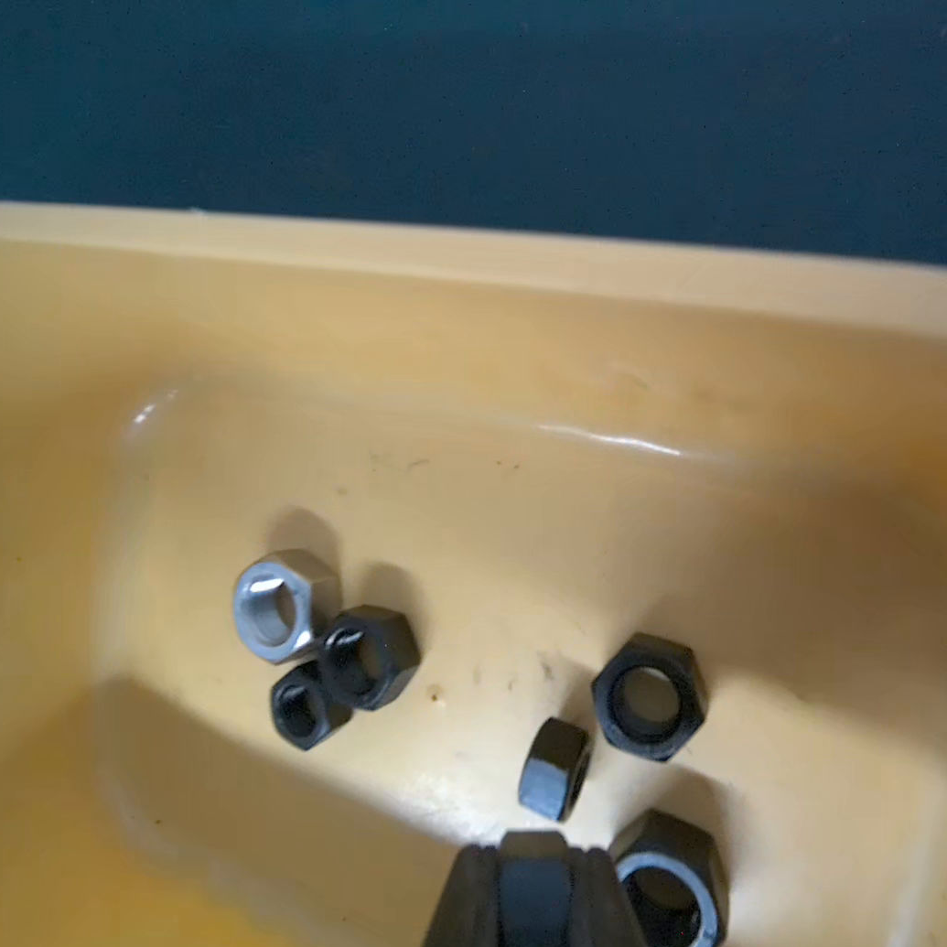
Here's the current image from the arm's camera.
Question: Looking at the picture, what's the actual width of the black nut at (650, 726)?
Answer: 24 mm

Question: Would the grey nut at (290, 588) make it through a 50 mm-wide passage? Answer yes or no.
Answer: Yes

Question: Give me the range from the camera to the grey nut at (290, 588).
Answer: 149 mm

